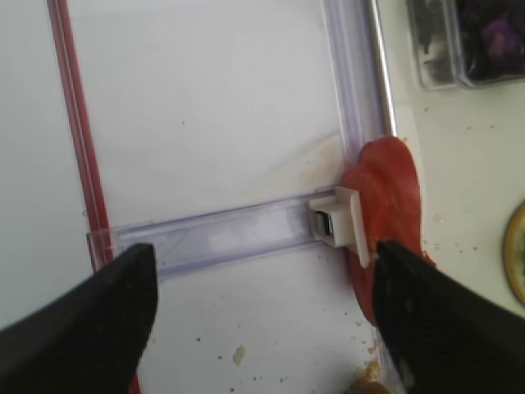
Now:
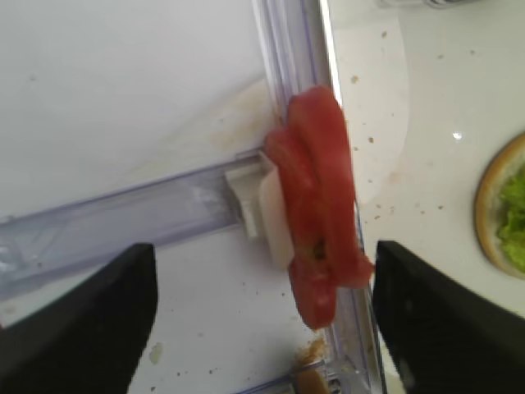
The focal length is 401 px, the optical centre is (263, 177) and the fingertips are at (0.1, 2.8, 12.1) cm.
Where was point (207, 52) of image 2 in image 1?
[301, 112]
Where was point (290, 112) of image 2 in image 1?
[363, 156]
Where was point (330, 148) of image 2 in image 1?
[402, 173]
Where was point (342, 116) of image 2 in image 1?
[410, 154]
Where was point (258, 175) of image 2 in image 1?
[334, 203]
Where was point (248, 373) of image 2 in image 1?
[313, 386]
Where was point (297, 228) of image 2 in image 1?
[374, 237]
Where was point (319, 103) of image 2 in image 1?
[391, 145]
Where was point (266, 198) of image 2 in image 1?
[354, 210]
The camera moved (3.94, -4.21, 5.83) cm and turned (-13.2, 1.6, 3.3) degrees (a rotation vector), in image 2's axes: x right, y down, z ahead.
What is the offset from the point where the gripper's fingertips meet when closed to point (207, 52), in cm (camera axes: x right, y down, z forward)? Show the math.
Match in image 1: (301, 112)
Lens distortion: small
Corrected for the turn = (301, 112) rotated by (13.2, -1.6, -3.3) degrees = (285, 10)
Parallax in x = 285 - 207 = 78 px
Pixels from centre = 285 - 263 = 22 px
Depth = (focal length * move right - pixels from centre * move ahead) / parallax = (401 * 3.94 - 22 * 5.83) / 78 = (1579.94 - 128.26) / 78 = 1451.68 / 78 = 18.6 cm
Right of the camera = (x - centre x) * depth / focal length = (207 - 263) * 18.6 / 401 = -2.6 cm
Down from the camera = (y - centre y) * depth / focal length = (52 - 177) * 18.6 / 401 = -5.8 cm
From the fingertips = (right, down, depth) - fingertips = (-2.6, -5.8, 18.6) - (0.1, 2.8, 12.1) = (-2.7, -8.6, 6.5) cm
If I closed now, would that point be between the fingertips? no
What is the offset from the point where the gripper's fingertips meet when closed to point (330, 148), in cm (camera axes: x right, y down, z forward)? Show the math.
Match in image 1: (402, 173)
Lens distortion: small
Corrected for the turn = (402, 173) rotated by (13.2, -1.6, -3.3) degrees = (391, 71)
Parallax in y = 71 - 148 = -77 px
Pixels from centre = 71 - 177 = -106 px
Depth = (focal length * move down - pixels from centre * move ahead) / parallax = (401 * (-4.21) - (-106) * 5.83) / (-77) = (-1688.21 - (-617.98)) / (-77) = -1070.23 / (-77) = 13.9 cm
Right of the camera = (x - centre x) * depth / focal length = (330 - 263) * 13.9 / 401 = 2.3 cm
Down from the camera = (y - centre y) * depth / focal length = (148 - 177) * 13.9 / 401 = -1.0 cm
From the fingertips = (right, down, depth) - fingertips = (2.3, -1.0, 13.9) - (0.1, 2.8, 12.1) = (2.2, -3.8, 1.8) cm
If I closed now, would that point be between the fingertips? no
